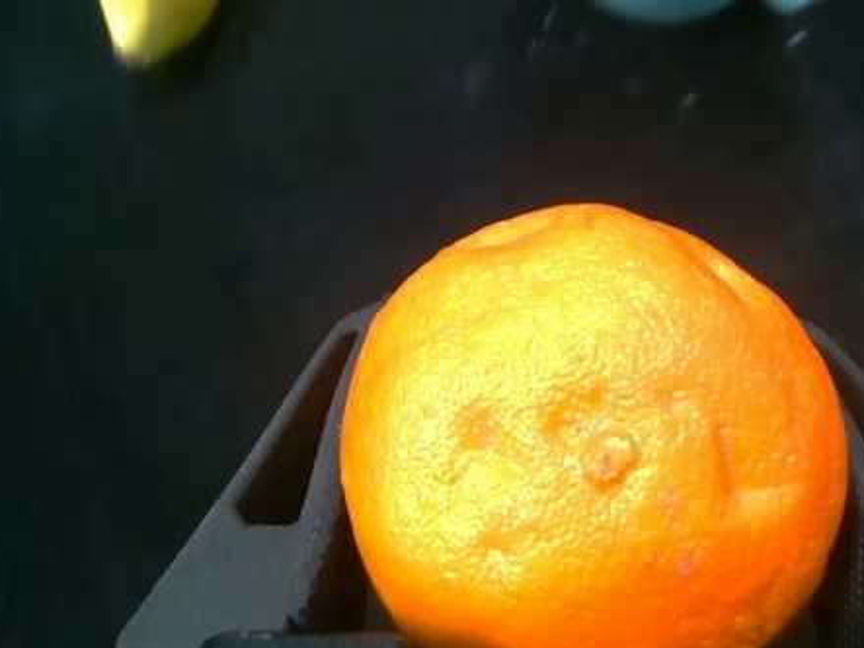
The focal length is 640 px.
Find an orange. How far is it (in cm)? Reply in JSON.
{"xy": [595, 465], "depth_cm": 6.6}
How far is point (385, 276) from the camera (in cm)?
17.3
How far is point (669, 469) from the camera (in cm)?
6.6
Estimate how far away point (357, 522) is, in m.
0.076
